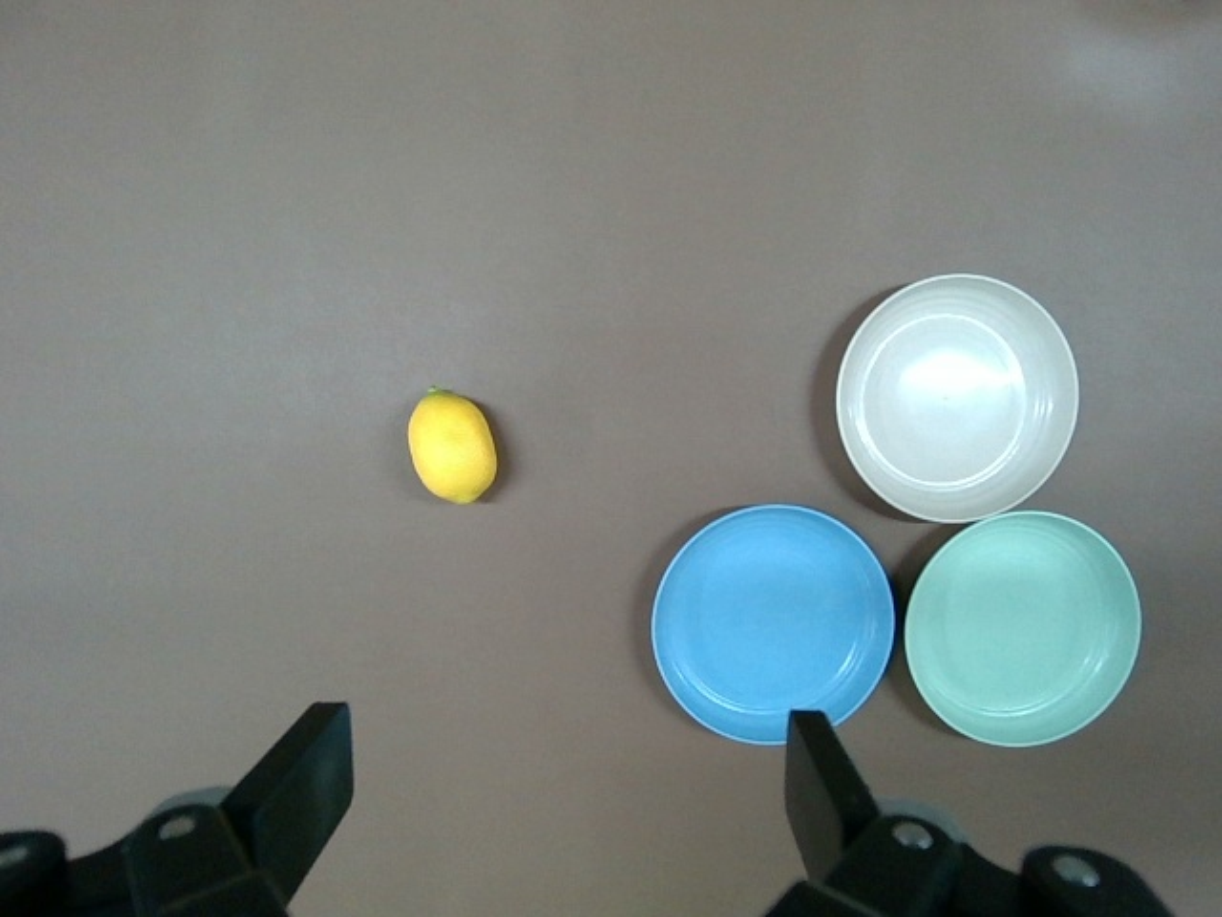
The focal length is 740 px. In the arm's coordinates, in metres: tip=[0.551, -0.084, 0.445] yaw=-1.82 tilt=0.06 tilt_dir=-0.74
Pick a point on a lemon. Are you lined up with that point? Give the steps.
Lemon: pixel (451, 447)
Spot straight below the gripper: (591, 521)
Error right in the picture: about -0.101 m
Error up in the picture: about 0.063 m
Picture right, in the arm's axes = (cos(yaw), sin(yaw)) = (cos(-1.82), sin(-1.82)) = (-0.247, -0.969)
Picture up, in the arm's axes = (-sin(yaw), cos(yaw)) = (0.969, -0.247)
Move = error right * picture right + error up * picture up = -0.101 * (-0.247, -0.969) + 0.063 * (0.969, -0.247) = (0.086, 0.082) m
Target = tip + move = (0.551, -0.084) + (0.086, 0.082) = (0.637, -0.002) m
Length of the move = sqrt(0.086^2 + 0.082^2) = 0.119 m
Lined up (within 0.02 m)? 0.119 >= 0.02, so no
